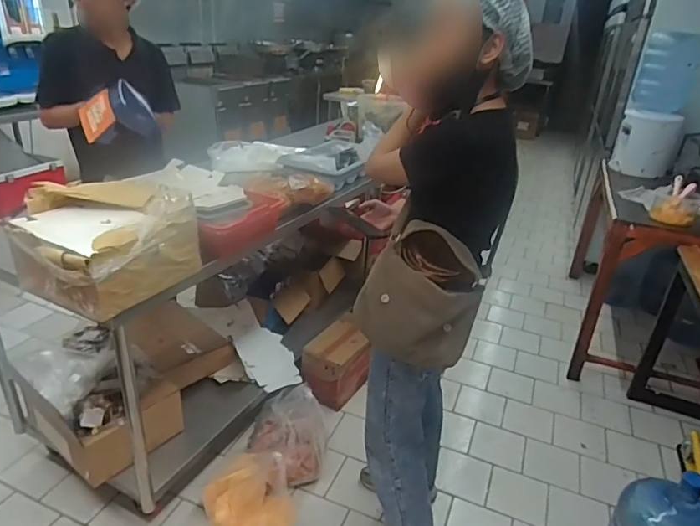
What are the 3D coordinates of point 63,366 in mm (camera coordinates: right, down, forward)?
(-891, 322, 1565)

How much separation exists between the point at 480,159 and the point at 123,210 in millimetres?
845

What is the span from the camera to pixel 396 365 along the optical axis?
119.8 cm

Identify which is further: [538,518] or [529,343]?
[529,343]

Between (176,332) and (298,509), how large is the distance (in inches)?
31.81

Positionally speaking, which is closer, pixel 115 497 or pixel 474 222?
pixel 474 222

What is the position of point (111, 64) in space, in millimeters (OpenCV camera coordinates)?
(-837, -695, 1761)

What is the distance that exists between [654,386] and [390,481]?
4.894 ft

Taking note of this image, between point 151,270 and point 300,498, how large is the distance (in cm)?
87.2

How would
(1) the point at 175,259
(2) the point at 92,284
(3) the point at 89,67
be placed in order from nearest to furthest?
(2) the point at 92,284, (1) the point at 175,259, (3) the point at 89,67

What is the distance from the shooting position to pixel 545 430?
1.99 meters

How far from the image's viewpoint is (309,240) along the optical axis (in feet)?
7.98

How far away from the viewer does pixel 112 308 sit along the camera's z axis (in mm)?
1077

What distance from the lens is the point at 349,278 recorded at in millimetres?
2489

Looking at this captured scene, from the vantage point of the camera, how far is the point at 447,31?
1.08 metres

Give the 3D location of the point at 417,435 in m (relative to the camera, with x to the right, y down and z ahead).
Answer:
(0.176, 0.443, 1.273)

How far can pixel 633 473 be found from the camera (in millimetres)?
1802

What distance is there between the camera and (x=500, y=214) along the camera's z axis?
3.736 feet

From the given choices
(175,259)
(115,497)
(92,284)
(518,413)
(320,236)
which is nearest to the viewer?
(92,284)

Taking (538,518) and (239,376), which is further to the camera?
(239,376)

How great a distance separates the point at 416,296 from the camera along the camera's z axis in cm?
105.1

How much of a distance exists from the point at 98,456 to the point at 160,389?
27.2 centimetres

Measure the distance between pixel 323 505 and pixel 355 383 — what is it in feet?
1.76
